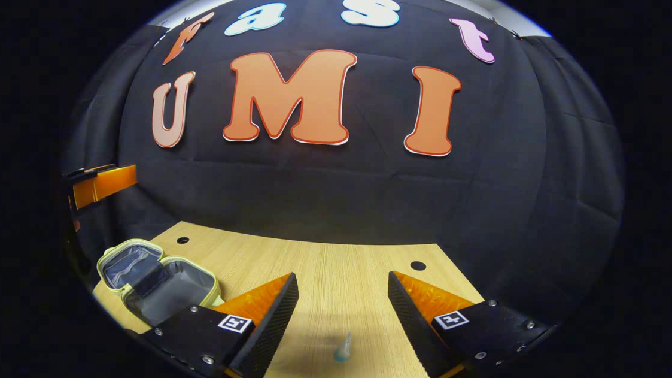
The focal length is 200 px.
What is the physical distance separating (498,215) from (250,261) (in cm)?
89.6

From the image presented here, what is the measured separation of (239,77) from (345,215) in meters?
0.571

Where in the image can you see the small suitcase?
(157, 281)

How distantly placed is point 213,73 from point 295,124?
35.8 centimetres

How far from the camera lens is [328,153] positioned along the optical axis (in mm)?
498

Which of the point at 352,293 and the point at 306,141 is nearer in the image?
the point at 352,293

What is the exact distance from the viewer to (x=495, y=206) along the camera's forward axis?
1.751ft

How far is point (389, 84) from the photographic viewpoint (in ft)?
1.382

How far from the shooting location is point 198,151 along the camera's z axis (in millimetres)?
495

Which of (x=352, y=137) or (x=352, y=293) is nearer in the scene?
(x=352, y=293)

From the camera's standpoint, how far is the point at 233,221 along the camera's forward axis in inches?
23.60

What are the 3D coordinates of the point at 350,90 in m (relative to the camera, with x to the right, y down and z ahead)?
(0.036, -0.286, 0.430)

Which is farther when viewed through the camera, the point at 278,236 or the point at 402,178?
the point at 278,236

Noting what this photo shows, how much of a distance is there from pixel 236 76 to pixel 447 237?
3.013 ft

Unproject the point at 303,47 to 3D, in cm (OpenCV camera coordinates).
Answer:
(-8.9, -43.9, 38.0)

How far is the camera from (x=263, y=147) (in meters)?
0.495

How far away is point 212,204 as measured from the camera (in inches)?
22.60

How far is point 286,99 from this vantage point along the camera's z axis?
17.27 inches
